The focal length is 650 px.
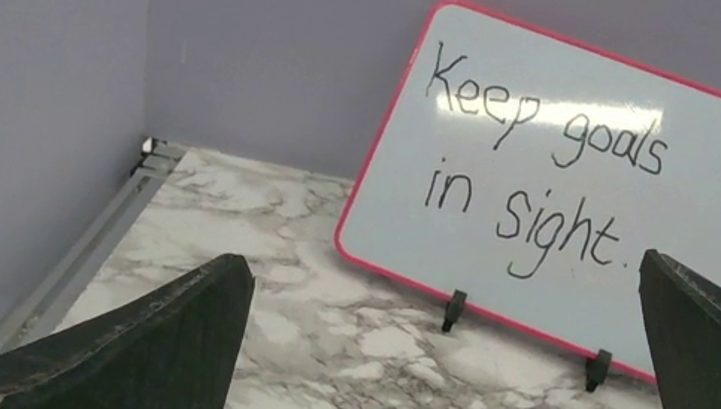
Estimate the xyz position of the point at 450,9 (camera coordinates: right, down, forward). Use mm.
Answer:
(97, -209, 680)

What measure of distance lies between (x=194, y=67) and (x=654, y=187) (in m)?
0.523

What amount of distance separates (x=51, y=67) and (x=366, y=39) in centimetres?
30.8

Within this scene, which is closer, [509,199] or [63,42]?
[63,42]

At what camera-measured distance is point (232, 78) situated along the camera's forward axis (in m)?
0.774

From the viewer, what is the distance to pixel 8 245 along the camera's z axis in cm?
56.9

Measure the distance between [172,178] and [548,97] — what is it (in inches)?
16.30

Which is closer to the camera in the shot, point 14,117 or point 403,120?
point 14,117

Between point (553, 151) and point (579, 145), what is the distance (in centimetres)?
2.8

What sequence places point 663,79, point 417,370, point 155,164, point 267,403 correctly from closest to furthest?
1. point 267,403
2. point 417,370
3. point 663,79
4. point 155,164

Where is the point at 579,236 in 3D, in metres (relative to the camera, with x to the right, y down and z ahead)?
(0.217, 0.032, 0.614)

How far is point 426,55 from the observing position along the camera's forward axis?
677 mm

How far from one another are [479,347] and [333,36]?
0.372 metres

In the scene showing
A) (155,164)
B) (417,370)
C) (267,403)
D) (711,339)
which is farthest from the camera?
(155,164)

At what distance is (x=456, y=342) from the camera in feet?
2.018

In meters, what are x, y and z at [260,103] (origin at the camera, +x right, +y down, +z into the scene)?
(-0.112, -0.119, 0.786)

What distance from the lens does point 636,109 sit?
62.3 centimetres

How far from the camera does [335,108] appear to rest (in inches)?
30.56

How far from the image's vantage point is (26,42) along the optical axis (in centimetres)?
52.3

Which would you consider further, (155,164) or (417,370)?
(155,164)

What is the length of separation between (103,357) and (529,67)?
0.618m

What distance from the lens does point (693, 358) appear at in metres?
0.105

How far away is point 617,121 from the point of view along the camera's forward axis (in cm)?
62.4
